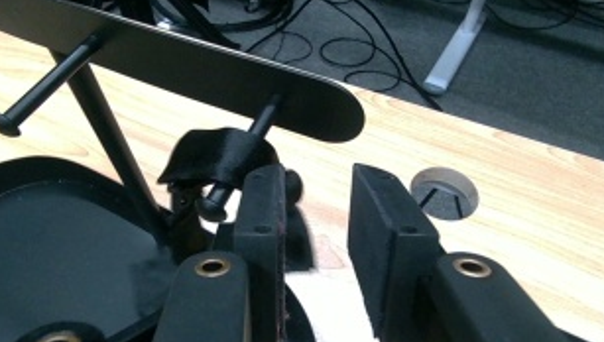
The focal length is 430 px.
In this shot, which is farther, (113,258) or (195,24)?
(195,24)

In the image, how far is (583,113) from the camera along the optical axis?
4.356ft

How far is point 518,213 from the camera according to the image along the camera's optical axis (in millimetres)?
314

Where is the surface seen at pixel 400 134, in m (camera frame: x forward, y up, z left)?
(0.364, 0.030, -0.082)

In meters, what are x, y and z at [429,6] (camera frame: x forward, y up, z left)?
(1.671, 0.624, -0.484)

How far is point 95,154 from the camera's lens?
1.151ft

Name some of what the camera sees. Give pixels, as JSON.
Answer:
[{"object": "strap", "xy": [215, 156]}]

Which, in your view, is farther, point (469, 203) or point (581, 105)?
point (581, 105)

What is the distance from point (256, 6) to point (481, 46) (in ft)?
2.692

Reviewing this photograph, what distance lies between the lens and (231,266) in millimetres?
70

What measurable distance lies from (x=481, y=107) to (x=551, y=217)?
1.116 metres

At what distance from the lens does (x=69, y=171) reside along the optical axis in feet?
1.036

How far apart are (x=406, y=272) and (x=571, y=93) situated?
156.4cm

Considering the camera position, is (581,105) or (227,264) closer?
(227,264)

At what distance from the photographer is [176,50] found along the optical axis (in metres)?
0.127

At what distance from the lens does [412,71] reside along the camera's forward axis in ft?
4.701

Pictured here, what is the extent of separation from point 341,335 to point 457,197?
0.140 metres

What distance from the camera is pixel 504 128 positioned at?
1284 mm
